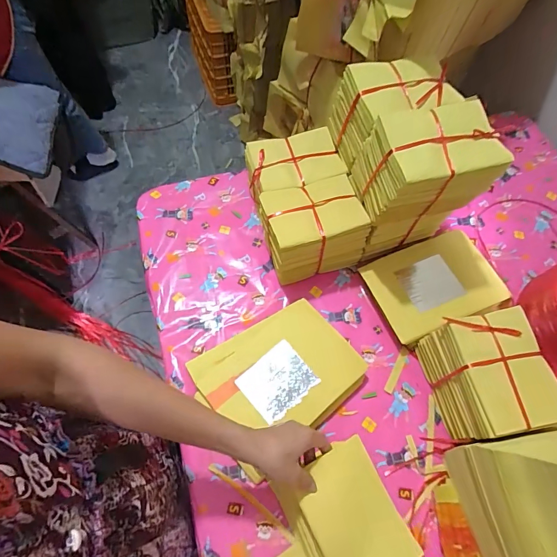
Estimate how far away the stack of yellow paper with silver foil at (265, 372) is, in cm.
61.0
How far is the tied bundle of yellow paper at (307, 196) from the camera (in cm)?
70.5
